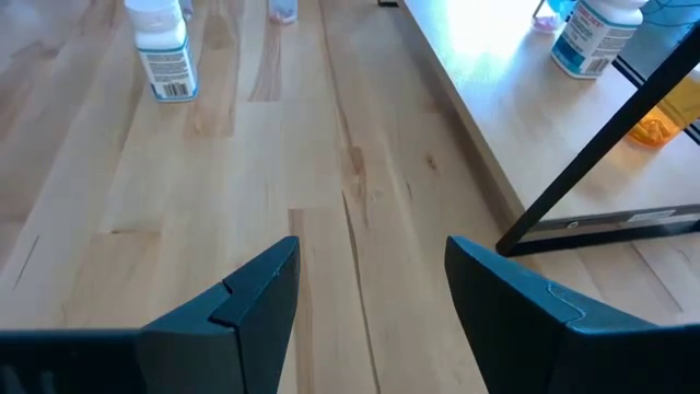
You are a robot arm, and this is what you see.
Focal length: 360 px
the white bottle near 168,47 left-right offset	left: 15.9 cm
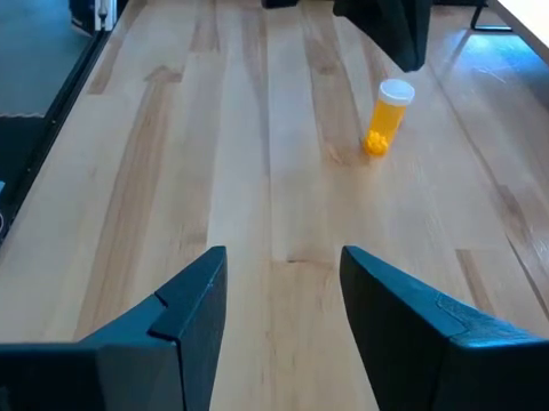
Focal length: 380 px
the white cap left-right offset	right: 9.2 cm
